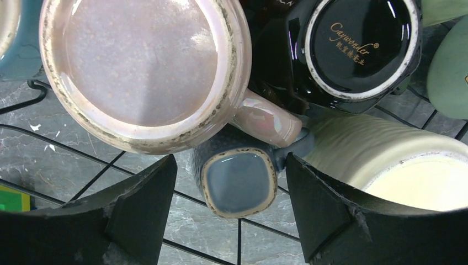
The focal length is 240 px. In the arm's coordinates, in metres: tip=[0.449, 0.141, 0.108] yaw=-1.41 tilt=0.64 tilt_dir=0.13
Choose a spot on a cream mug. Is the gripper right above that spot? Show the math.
Cream mug: pixel (147, 60)
Where the gripper would land: (230, 160)
Error right in the image ≈ -0.032 m
Error up in the image ≈ 0.058 m
Image right, in the arm's axes = (cos(yaw), sin(yaw)) = (cos(-1.41), sin(-1.41)) = (0.160, -0.987)
Image up, in the arm's axes = (-sin(yaw), cos(yaw)) = (0.987, 0.160)
Move = error right · image right + error up · image up = -0.032 · (0.160, -0.987) + 0.058 · (0.987, 0.160) = (0.052, 0.041) m
New position = tip + move = (0.449, 0.141) + (0.052, 0.041) = (0.501, 0.182) m
Length of the move = √(0.052² + 0.041²) = 0.066 m
Lined up (within 0.02 m)? 0.066 ≥ 0.02, so no
